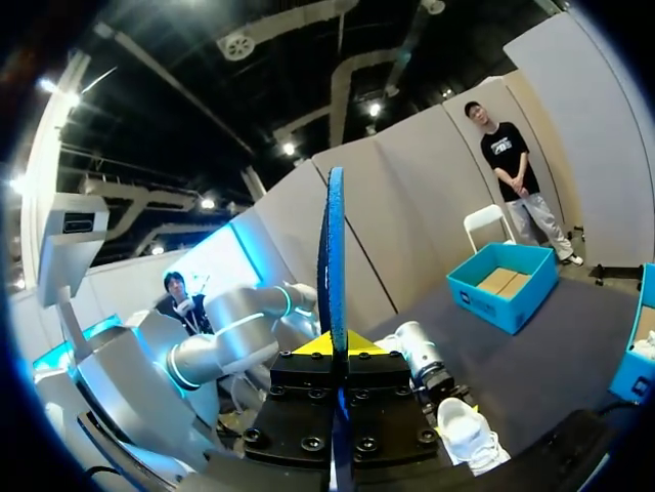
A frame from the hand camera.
How far away does the point at 366,180 sit from the point where this was shot? [feet]
5.9 ft
What's the z-distance of the point at 265,236 from the camera? [feet]
6.7 ft
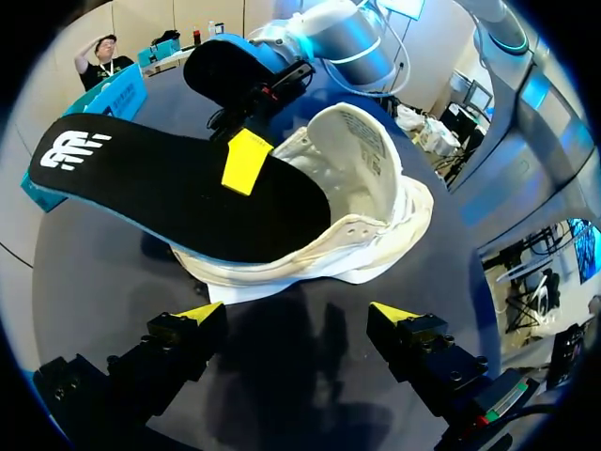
How far away does the point at 422,217 sit from the point where this was shot? [feet]
0.6 ft
What's the z-distance of the point at 216,382 from the camera? [feet]
0.5 ft
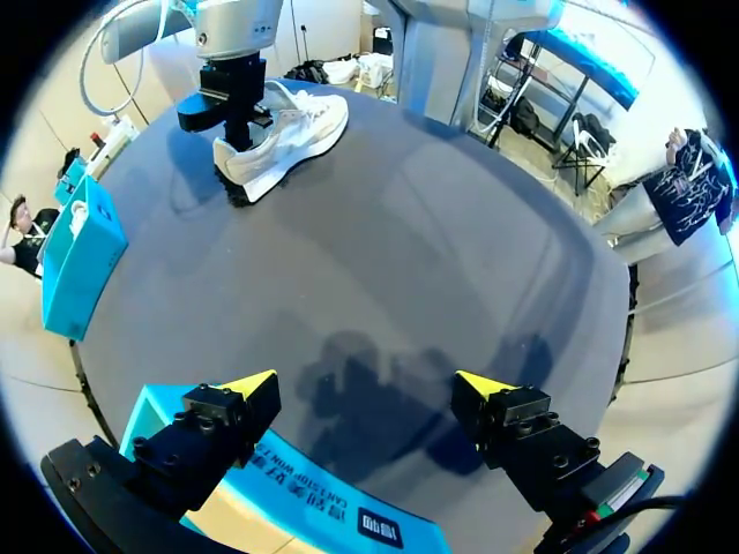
How far away does the point at 562,204 sit from the point where this was shot? [feet]
1.3 ft
What's the z-distance of the point at 277,275 from the camera? [feet]
1.1 ft
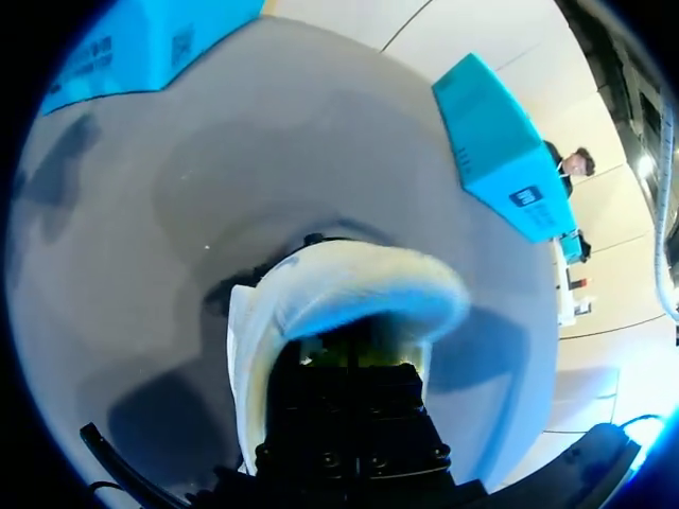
How far away does the point at 189,315 sit from the point where this was shot? [feet]
0.4 ft
What's the z-distance of the point at 312,194 from the camera? [feet]
0.6 ft
